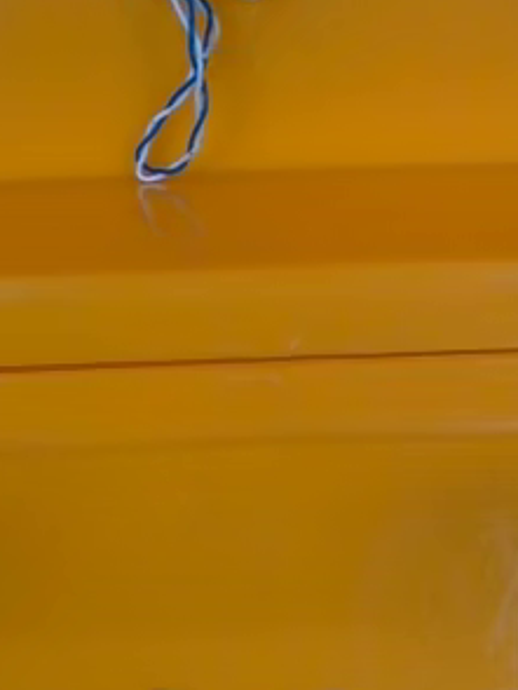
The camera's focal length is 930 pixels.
Tell me the distance between the camera and pixel 301,111.
19.9 centimetres.
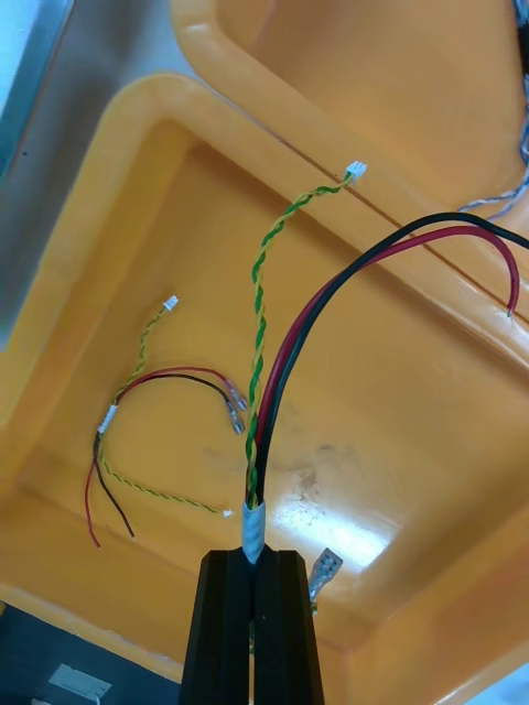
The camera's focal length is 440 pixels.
Tell me the distance between the camera and pixel 490,128.
20.3 centimetres.
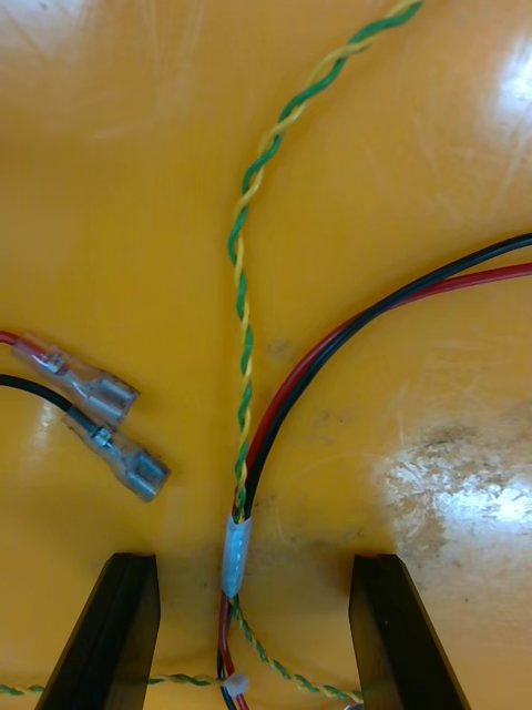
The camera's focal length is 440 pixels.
Tell me the distance between the camera and pixel 517,404.
8.2 centimetres.
